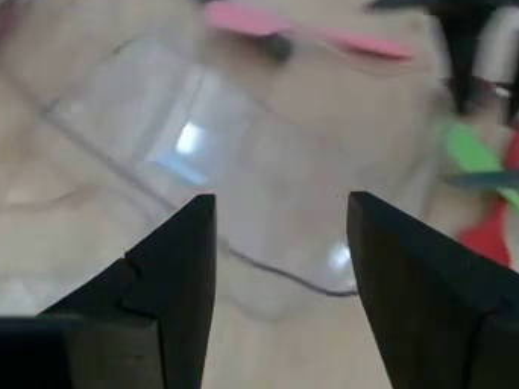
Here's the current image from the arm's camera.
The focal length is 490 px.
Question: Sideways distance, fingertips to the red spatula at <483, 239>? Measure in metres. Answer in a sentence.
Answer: Taken left-right from the claw, the red spatula at <483, 239> is located 0.173 m to the right.

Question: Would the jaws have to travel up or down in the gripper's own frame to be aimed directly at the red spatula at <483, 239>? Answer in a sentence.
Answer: In the gripper frame, the vertical direction toward the red spatula at <483, 239> is down.

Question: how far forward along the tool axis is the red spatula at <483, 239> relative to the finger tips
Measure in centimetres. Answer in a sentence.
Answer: The red spatula at <483, 239> lies ahead of the gripper tips, along the gripper axis, by 21.4 cm.

